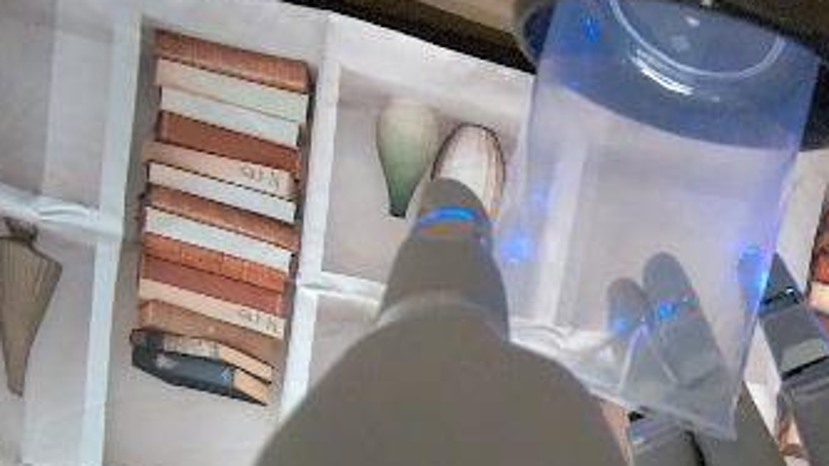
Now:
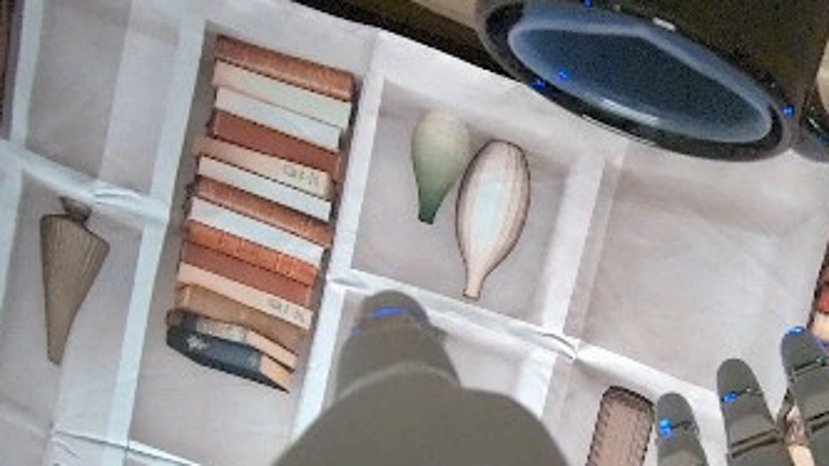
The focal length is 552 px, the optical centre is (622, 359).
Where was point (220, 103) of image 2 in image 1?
[166, 104]
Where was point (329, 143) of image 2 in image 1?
[288, 139]
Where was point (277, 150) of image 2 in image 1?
[232, 151]
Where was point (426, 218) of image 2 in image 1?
[398, 212]
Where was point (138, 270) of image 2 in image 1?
[94, 289]
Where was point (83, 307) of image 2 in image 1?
[40, 333]
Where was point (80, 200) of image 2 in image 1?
[26, 219]
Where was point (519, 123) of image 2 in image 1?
[487, 103]
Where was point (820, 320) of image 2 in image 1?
[817, 289]
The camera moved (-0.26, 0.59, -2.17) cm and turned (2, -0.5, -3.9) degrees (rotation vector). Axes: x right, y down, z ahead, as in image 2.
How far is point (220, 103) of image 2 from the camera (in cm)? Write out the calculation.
Same point in image 1: (166, 104)
Lens distortion: small, but non-square pixels can throw off triangulation
Estimated depth ≈ 46.9 cm
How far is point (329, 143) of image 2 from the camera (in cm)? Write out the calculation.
Same point in image 1: (288, 139)
Lens distortion: small, but non-square pixels can throw off triangulation
Estimated depth ≈ 46.1 cm
